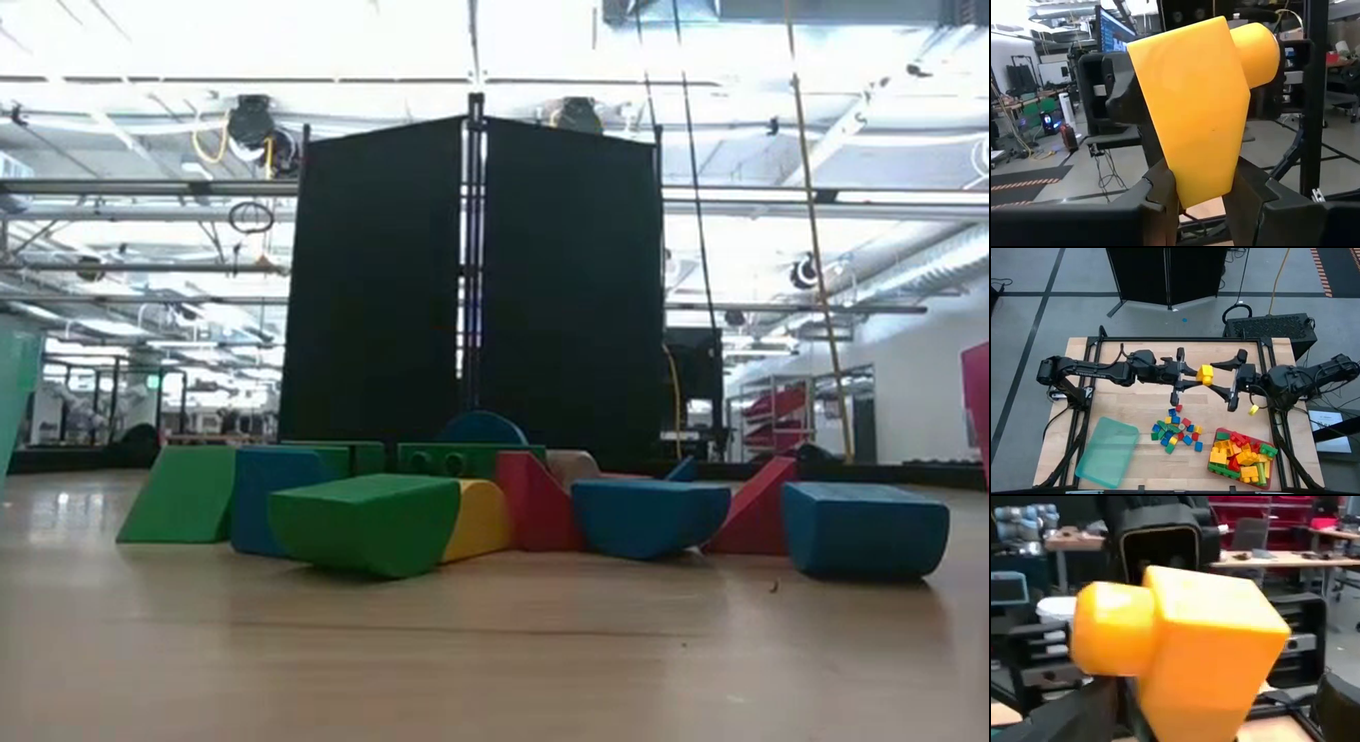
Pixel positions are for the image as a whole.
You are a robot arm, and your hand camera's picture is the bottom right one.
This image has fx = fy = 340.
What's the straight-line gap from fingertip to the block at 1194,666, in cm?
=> Approximately 1.1 cm.
